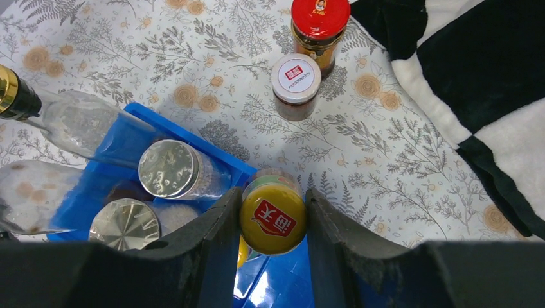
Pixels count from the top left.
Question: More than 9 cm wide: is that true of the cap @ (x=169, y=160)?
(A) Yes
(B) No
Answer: B

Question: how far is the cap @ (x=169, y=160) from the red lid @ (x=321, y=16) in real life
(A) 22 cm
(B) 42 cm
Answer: A

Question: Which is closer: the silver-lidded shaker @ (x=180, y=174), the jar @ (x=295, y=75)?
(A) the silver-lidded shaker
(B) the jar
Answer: A

